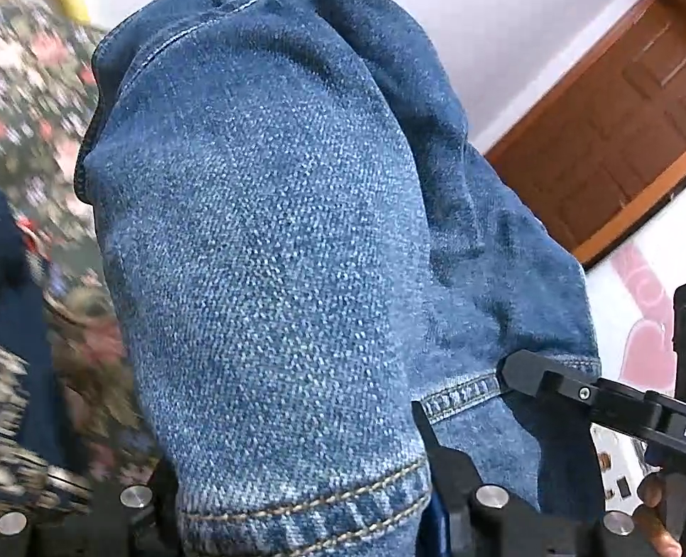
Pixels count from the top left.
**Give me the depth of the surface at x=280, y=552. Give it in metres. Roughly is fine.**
0.06 metres

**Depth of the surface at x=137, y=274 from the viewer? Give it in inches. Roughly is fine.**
3 inches

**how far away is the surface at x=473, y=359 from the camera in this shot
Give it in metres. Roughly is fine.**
0.17 metres

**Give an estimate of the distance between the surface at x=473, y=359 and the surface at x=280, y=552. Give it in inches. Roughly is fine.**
5 inches

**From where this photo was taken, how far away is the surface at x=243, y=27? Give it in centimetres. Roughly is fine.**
10 centimetres

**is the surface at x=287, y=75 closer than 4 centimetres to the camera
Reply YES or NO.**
NO

